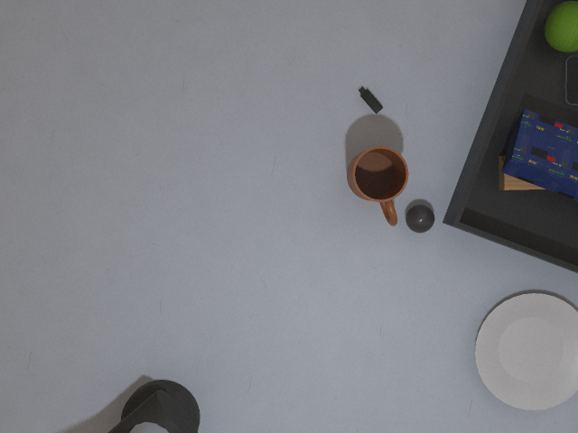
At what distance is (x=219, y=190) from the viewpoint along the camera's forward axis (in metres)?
1.175

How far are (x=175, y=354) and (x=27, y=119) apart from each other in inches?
15.38

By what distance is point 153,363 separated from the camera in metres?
1.184

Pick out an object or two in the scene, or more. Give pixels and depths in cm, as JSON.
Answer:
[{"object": "ball", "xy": [420, 218], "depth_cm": 113.6}, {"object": "mug", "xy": [378, 178], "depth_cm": 117.0}]

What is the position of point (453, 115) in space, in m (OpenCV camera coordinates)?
(0.230, -0.142, 1.171)

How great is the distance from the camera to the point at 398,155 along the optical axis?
1062 millimetres

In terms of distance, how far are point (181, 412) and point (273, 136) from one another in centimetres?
39.6

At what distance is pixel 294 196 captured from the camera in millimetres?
1175

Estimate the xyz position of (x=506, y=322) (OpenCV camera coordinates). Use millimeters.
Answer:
(304, 149, 1174)

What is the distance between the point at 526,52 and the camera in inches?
45.86

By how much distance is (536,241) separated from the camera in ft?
3.852

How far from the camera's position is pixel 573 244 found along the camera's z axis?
3.853 feet

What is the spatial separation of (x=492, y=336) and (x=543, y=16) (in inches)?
17.74

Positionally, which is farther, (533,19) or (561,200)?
(561,200)

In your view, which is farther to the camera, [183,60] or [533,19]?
[183,60]

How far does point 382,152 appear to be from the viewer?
1145mm

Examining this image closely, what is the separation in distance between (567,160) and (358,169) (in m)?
0.278
